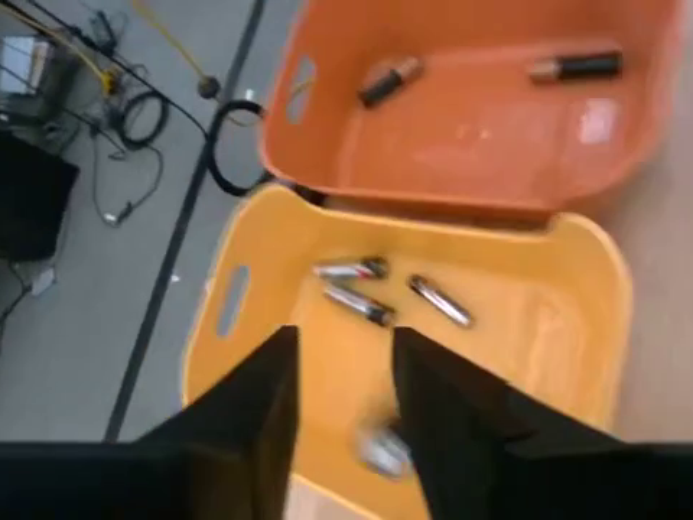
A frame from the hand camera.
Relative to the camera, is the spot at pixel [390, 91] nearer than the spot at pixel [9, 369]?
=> yes
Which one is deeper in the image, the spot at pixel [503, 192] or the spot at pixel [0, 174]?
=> the spot at pixel [0, 174]
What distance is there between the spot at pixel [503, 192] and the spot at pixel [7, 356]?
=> 2.35 meters
